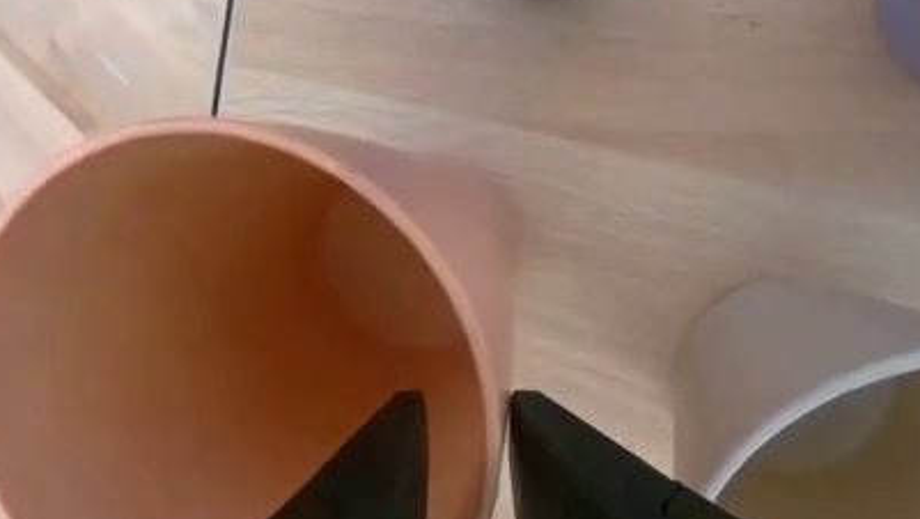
Should the operator aim the camera further left or right to frame the beige cup seen at (914, 439) in the middle?

right

Would you agree or disagree that, from the camera's view, the beige cup seen at (914, 439) is not on the gripper's left?

agree

